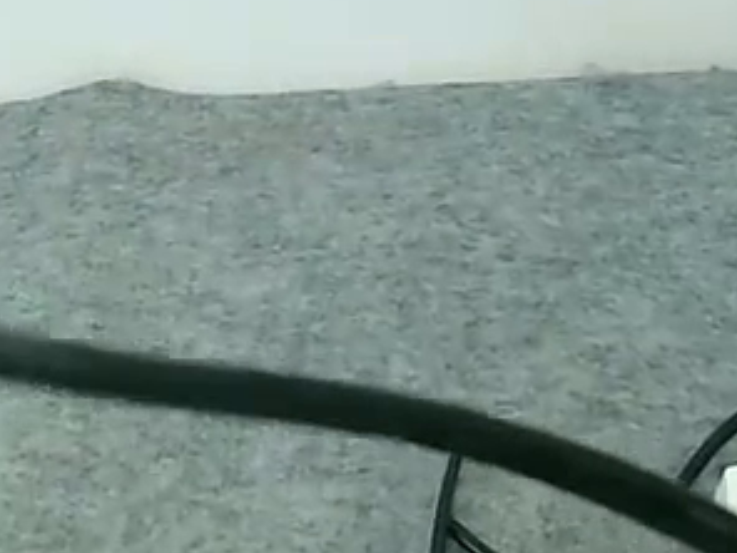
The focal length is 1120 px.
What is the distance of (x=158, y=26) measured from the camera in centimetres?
43.3

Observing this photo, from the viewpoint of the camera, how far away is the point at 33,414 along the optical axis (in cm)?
31.8

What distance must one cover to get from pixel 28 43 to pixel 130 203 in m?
0.09

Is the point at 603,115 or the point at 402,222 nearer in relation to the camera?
the point at 402,222

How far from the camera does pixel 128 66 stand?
0.44m

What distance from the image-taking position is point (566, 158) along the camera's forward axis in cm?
41.3

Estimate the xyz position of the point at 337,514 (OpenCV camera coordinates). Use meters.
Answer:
(-0.008, 0.062, 0.291)

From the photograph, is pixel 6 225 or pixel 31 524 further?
pixel 6 225

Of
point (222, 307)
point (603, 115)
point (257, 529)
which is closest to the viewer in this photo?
point (257, 529)

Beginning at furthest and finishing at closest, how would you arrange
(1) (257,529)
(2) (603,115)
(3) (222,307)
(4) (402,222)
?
(2) (603,115), (4) (402,222), (3) (222,307), (1) (257,529)

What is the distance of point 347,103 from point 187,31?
0.07 m

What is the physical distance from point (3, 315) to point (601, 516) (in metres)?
0.19

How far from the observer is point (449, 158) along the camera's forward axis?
414 millimetres

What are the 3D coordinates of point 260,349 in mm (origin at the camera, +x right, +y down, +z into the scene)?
(-33, 22, 338)

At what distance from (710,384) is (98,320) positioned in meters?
0.18

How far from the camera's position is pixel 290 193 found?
0.40m

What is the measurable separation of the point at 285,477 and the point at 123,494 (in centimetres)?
4.4

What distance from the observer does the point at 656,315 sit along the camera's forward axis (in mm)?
348

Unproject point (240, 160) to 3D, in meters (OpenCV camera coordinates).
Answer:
(-0.047, -0.042, 0.414)

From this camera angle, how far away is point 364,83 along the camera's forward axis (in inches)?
17.73

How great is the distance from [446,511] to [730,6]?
0.817 feet

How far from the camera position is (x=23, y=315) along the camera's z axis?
35.0 cm
